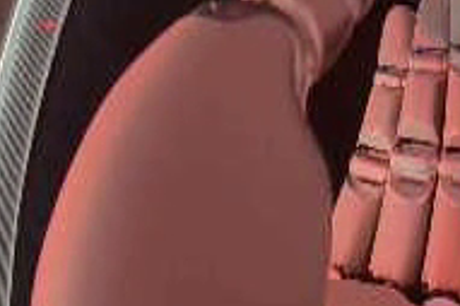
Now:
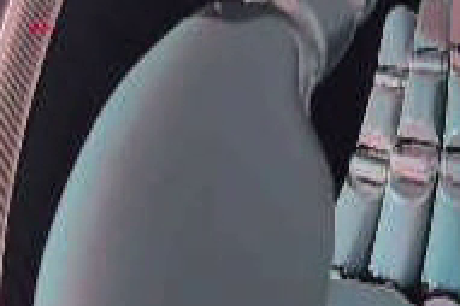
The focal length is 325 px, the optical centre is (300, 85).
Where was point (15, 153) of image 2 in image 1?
[25, 153]
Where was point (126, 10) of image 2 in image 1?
[134, 8]
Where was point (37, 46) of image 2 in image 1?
[47, 44]
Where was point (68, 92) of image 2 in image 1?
[76, 90]
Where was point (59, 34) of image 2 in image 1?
[66, 33]
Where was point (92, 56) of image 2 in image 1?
[100, 54]
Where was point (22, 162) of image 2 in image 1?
[32, 163]
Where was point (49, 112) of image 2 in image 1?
[57, 110]
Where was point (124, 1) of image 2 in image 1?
out of view
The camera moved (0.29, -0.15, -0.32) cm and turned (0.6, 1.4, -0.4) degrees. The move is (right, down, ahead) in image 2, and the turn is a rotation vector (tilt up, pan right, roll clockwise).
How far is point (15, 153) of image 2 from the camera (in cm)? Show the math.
Match in image 1: (25, 153)
Lens distortion: too large to triangulate
Depth ≈ 99.4 cm
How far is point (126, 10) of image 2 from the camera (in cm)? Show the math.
Match in image 1: (134, 8)
Lens distortion: too large to triangulate
Depth ≈ 100.1 cm
